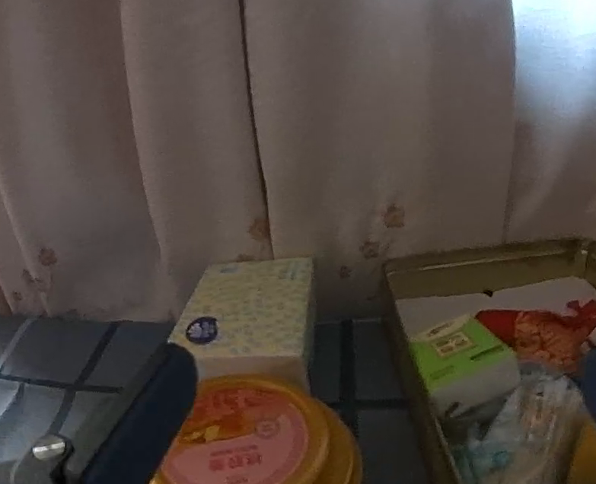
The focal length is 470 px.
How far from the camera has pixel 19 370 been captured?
1.129 ft

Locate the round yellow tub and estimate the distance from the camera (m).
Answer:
(250, 464), 0.196 m

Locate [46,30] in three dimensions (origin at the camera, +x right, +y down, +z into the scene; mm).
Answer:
(-200, -153, 292)

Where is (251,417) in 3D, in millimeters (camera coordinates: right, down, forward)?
(-26, 88, 224)

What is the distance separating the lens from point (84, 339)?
38.5cm

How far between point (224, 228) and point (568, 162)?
0.281m

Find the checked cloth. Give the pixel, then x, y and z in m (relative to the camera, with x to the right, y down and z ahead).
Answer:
(21, 365), at (-0.250, 0.109, 0.351)

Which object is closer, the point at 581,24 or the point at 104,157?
the point at 581,24

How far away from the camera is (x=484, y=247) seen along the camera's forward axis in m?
0.365

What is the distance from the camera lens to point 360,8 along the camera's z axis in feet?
0.921

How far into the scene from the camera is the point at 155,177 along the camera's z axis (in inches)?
13.67

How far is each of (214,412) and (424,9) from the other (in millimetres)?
274

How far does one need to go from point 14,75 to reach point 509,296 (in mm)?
449

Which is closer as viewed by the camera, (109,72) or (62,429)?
(62,429)

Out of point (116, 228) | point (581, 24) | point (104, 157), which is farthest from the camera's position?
point (116, 228)

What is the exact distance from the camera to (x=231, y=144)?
1.109 feet

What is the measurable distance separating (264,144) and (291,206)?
54 mm

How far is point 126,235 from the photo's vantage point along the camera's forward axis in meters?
0.378

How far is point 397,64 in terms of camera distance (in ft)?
0.964
